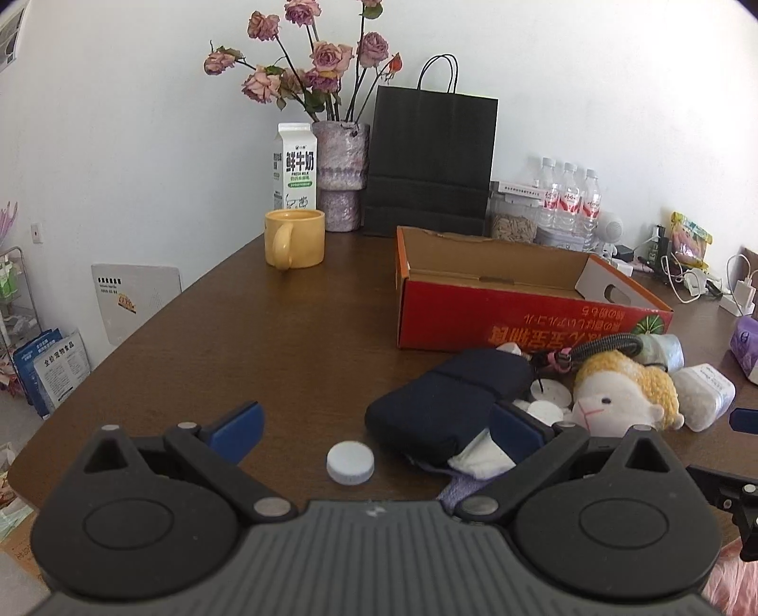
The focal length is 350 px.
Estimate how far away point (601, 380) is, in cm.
21.0
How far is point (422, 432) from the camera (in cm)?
19.7
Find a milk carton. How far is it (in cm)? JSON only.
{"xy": [296, 142], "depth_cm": 60.5}
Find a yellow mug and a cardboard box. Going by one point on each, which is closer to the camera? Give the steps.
Yellow mug: at (293, 238), depth ≈ 49.1 cm
Cardboard box: at (467, 292), depth ≈ 29.9 cm
Comparison: 29.9 < 49.1
Closer to the camera: cardboard box
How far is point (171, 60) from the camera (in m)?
0.643
